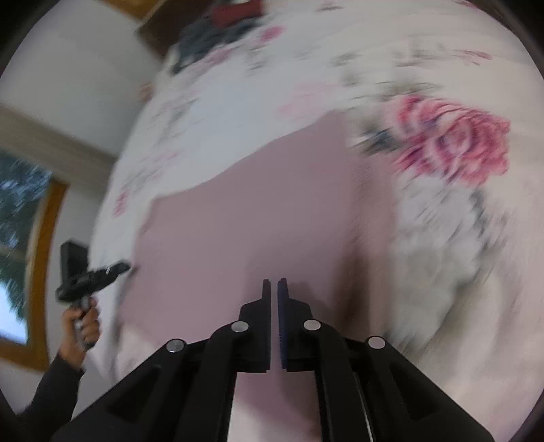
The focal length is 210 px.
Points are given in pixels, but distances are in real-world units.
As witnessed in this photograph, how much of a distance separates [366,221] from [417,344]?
9.4 centimetres

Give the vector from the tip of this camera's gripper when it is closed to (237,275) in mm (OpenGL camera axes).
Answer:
(-35, -7, -73)

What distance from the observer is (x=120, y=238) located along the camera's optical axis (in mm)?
486

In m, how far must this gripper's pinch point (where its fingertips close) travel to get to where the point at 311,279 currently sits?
0.039

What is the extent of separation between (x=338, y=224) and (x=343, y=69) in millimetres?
207

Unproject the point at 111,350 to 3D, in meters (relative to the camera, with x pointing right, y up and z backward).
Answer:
(-0.435, -0.321, -0.372)

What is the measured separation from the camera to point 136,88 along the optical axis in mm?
1283

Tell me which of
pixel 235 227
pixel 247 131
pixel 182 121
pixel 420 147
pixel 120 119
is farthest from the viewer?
pixel 120 119

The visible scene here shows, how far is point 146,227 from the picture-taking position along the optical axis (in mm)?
391

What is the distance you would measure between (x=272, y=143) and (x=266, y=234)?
11.0 centimetres

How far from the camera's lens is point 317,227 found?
165 mm

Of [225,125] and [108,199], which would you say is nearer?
[225,125]

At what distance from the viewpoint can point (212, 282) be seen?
222 millimetres

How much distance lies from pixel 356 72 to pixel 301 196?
0.173m

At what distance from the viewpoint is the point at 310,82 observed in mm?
224

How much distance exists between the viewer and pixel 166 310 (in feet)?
0.859

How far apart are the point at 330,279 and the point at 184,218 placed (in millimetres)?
238

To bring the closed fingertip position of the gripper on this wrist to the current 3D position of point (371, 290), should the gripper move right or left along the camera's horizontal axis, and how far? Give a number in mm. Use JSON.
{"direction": "right", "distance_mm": 65}

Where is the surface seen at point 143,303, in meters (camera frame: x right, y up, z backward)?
(-0.228, -0.128, -0.308)

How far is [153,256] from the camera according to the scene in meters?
0.328

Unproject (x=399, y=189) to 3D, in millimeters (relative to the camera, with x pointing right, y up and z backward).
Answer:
(91, 30, -128)

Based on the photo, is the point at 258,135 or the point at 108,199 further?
the point at 108,199

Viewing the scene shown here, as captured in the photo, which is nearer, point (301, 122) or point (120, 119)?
point (301, 122)

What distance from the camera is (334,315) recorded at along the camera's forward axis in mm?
135

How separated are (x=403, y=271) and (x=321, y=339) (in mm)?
81

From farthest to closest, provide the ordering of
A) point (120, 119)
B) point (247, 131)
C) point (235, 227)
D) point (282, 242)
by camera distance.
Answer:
point (120, 119) → point (247, 131) → point (235, 227) → point (282, 242)

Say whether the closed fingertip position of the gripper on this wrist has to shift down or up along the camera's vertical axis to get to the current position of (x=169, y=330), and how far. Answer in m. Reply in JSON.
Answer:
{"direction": "down", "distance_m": 0.103}
